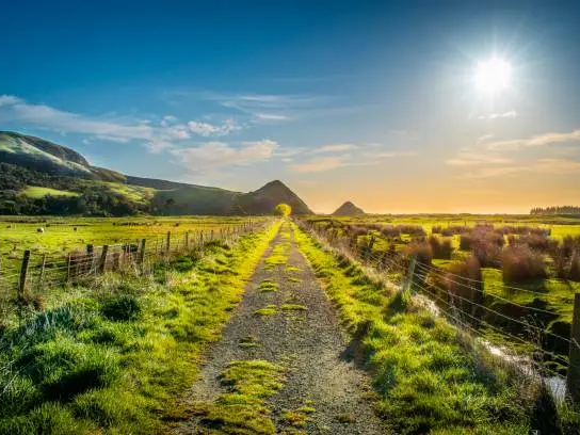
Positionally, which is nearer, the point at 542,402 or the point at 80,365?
the point at 542,402

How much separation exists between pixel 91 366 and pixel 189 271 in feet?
36.0

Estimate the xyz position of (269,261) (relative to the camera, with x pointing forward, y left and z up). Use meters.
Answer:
(25.71, 1.37, -2.92)

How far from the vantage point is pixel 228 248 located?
28.4 metres

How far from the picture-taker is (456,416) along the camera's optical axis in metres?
5.87

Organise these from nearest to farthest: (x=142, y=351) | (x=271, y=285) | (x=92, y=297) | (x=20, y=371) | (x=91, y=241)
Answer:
(x=20, y=371) < (x=142, y=351) < (x=92, y=297) < (x=271, y=285) < (x=91, y=241)

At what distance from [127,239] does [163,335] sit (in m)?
46.7

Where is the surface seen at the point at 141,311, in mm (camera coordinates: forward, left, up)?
(10697, 4082, -2597)

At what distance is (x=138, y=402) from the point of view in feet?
20.3

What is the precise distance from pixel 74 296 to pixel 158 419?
6873 millimetres

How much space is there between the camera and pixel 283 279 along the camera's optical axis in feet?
62.0

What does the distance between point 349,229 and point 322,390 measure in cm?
4360

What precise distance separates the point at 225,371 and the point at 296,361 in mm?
1620

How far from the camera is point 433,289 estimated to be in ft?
57.7

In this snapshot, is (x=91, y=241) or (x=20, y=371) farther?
(x=91, y=241)

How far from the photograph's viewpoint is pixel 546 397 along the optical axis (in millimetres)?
5681

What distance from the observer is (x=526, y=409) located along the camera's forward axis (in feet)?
19.0

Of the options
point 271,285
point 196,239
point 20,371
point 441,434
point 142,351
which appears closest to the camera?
point 441,434

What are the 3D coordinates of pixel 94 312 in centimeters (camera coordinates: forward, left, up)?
(990, 498, -244)

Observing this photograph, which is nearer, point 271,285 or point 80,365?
point 80,365

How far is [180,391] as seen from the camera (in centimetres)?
695

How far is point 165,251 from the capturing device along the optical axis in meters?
24.2

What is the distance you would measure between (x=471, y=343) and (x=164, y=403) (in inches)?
243
